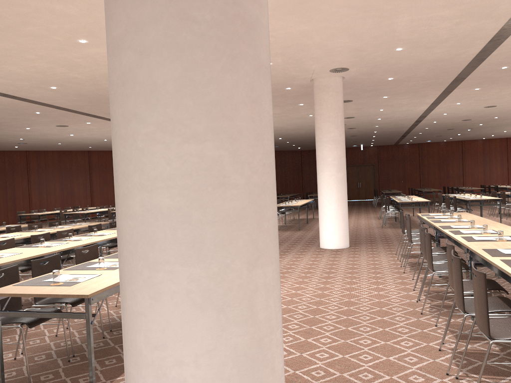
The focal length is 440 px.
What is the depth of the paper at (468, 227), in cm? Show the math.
Endpoints: (450, 226), (482, 226)
Physical span ≈ 46.5 cm
Apparent span = 482 − 450 = 32 px
Distance = focal length × physical span / apparent span = 440 × 46.5 / 32 = 639.4 cm
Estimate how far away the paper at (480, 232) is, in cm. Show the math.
Endpoints: (460, 231), (496, 231)
Physical span ≈ 47.5 cm
Apparent span = 496 − 460 = 36 px
Distance = focal length × physical span / apparent span = 440 × 47.5 / 36 = 580.6 cm
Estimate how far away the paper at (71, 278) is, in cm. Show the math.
Endpoints: (43, 280), (99, 274)
Physical span ≈ 51.2 cm
Apparent span = √((99 − 43)² + (280 − 274)²) = 56 px
Distance = focal length × physical span / apparent span = 440 × 51.2 / 56 = 402.3 cm
